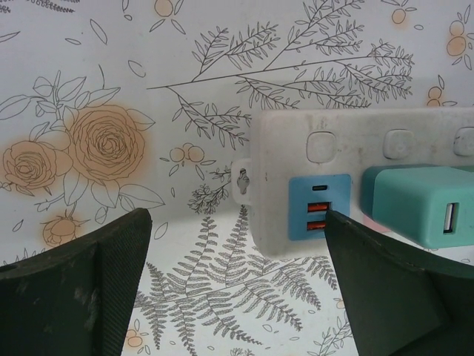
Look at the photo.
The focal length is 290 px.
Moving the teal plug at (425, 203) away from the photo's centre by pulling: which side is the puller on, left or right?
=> right
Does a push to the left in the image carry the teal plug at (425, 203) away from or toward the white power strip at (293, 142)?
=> toward
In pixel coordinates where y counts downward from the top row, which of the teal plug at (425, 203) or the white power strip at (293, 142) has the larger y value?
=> the teal plug
